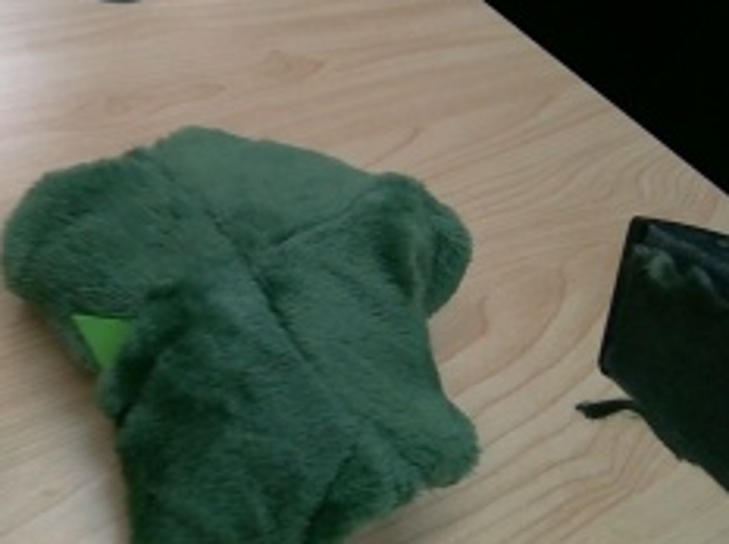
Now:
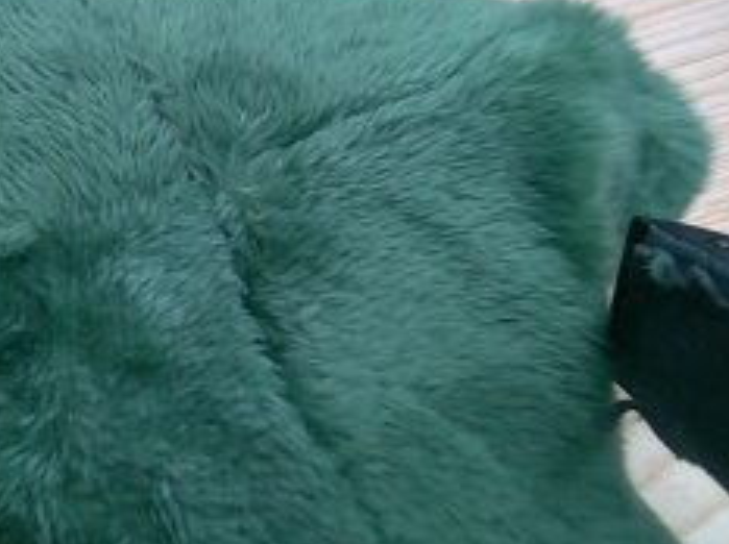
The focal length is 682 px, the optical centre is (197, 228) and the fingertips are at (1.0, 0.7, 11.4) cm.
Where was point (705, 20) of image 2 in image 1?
[501, 167]
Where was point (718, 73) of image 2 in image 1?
[509, 198]
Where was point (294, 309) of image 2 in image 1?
[289, 309]
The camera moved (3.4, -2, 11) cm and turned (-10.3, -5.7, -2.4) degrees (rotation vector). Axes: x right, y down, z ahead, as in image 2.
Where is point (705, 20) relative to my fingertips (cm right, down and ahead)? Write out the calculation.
In image 1: (501, 167)
Lens distortion: small
Without the rotation = (501, 167) rotated by (10.3, 5.7, 2.4) degrees = (603, 49)
Shift in x = 603 - 705 = -102 px
Pixels from centre = 603 - 197 = 406 px
Depth = (focal length * move right - pixels from centre * move ahead) / shift = (682 * 3.4 - 406 * 11) / (-102) = (2318.8 - 4466) / (-102) = -2147.2 / (-102) = 21.1 cm
Right of the camera ~ 15.9 cm
Down from the camera ~ -6.5 cm
From the fingertips = (right, down, depth) - fingertips = (15.9, -6.5, 21.1) - (1.0, 0.7, 11.4) = (14.9, -7.2, 9.7) cm
If I closed now, would that point be between the fingertips? no
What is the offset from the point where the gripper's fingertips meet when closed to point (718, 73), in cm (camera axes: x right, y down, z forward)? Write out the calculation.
In image 1: (509, 198)
Lens distortion: small
Without the rotation = (509, 198) rotated by (10.3, 5.7, 2.4) degrees = (608, 84)
Shift in x = 608 - 718 = -110 px
Pixels from centre = 608 - 197 = 411 px
Depth = (focal length * move right - pixels from centre * move ahead) / shift = (682 * 3.4 - 411 * 11) / (-110) = (2318.8 - 4521) / (-110) = -2202.2 / (-110) = 20.0 cm
Right of the camera ~ 15.5 cm
Down from the camera ~ -4.6 cm
From the fingertips = (right, down, depth) - fingertips = (15.5, -4.6, 20.0) - (1.0, 0.7, 11.4) = (14.5, -5.3, 8.6) cm
If I closed now, would that point be between the fingertips? no
